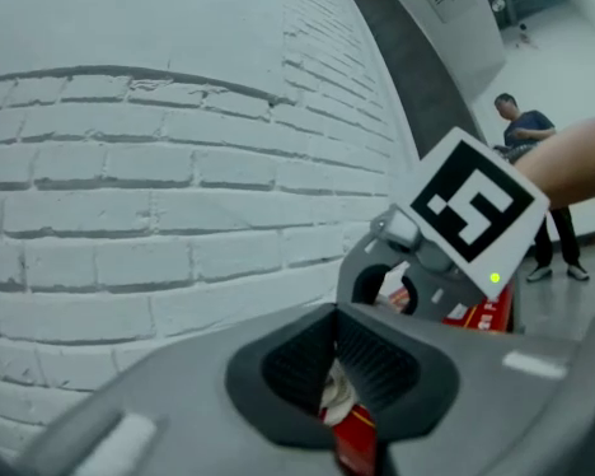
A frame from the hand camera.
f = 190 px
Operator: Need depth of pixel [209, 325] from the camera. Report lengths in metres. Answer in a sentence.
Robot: The estimated depth of pixel [209, 325] from the camera is 0.239 m.
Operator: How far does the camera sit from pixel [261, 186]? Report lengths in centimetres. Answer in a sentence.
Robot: From the viewpoint of this photo, pixel [261, 186] is 29.1 cm away.
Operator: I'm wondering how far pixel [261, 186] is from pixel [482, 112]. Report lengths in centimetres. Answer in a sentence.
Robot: From pixel [482, 112] to pixel [261, 186] it is 343.3 cm.
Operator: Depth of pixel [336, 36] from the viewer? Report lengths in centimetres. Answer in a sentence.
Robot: In camera coordinates, pixel [336, 36] has a depth of 44.6 cm.
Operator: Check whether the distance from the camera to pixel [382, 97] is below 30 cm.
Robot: no
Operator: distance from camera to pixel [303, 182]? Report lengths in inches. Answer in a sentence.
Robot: In this image, the depth of pixel [303, 182] is roughly 13.0 in.
